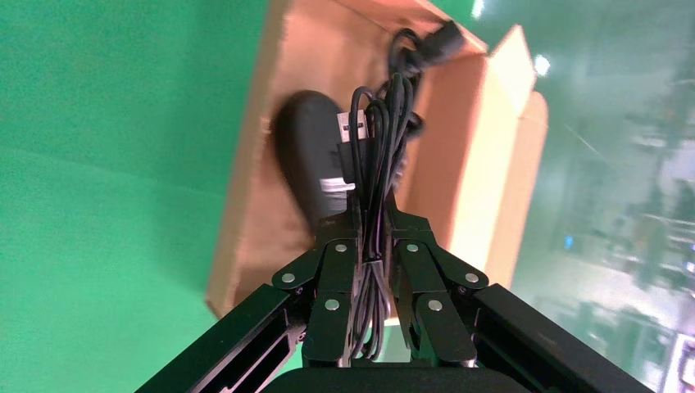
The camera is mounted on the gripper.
How much distance separates the camera from point (72,48)?
Roughly 17.9 centimetres from the viewpoint.

whether point (164,120) is farther from the viewer than point (616,106)
Answer yes or no.
no

Estimate the camera's range to point (121,125).
The camera is 19.6 centimetres from point (121,125).

Camera distance of point (377,128)?
It's roughly 13.6 centimetres from the lens.

What's the range from the camera to point (225,65)?
Looks like 22.3 centimetres.

What is the distance between the camera and point (283,155)?
Around 24.1 centimetres.

How far is point (72,48) from point (616,106)?
roughly 74.4 centimetres

